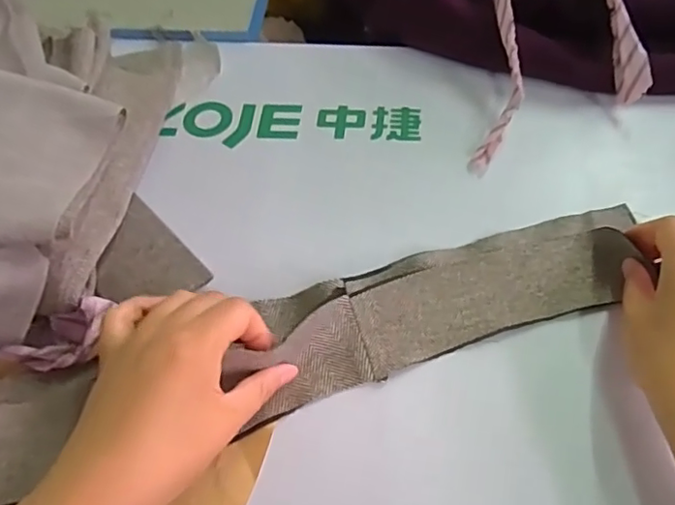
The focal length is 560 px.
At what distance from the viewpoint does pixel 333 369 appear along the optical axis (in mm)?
366

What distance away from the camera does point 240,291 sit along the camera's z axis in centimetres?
40.2

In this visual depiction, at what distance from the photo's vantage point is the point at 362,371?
0.362m

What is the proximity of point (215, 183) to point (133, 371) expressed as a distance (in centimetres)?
19.6

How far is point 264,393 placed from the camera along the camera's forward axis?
0.342 meters

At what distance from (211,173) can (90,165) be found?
0.086m

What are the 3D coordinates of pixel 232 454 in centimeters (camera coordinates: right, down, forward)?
(-6.1, 12.2, 34.9)

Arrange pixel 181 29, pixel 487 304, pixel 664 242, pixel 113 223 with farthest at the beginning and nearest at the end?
pixel 181 29 > pixel 113 223 > pixel 487 304 > pixel 664 242

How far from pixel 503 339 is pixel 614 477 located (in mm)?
108

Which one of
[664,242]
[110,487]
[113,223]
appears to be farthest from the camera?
[113,223]

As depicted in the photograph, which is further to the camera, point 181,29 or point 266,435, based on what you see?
point 181,29

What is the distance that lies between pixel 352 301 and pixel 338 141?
0.161 metres

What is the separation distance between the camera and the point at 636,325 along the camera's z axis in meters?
0.309

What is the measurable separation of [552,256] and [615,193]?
92mm

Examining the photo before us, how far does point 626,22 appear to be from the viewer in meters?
0.430

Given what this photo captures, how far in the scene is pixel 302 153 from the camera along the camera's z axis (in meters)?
0.473

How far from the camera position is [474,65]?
496 millimetres

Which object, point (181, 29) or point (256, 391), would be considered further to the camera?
point (181, 29)

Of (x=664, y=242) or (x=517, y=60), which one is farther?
(x=517, y=60)

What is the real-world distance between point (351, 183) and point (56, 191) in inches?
7.59

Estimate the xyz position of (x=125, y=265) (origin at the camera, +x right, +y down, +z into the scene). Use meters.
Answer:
(-0.143, 0.011, 0.426)

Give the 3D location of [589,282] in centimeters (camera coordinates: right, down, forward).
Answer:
(17.5, 2.0, 36.9)

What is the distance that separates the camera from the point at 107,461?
0.274 m
